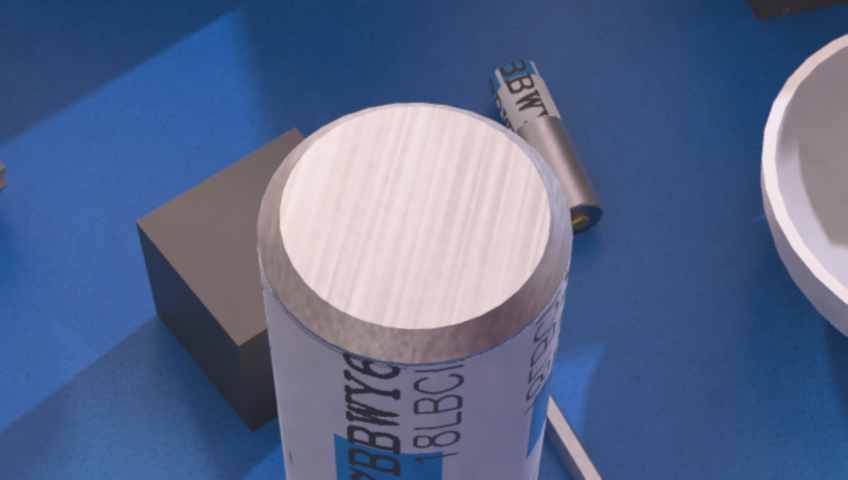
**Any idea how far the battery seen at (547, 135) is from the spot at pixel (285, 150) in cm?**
roughly 7.5 centimeters

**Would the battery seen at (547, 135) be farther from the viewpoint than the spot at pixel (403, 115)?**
yes

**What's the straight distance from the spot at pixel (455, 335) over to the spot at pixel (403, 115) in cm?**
roughly 4.4 centimeters

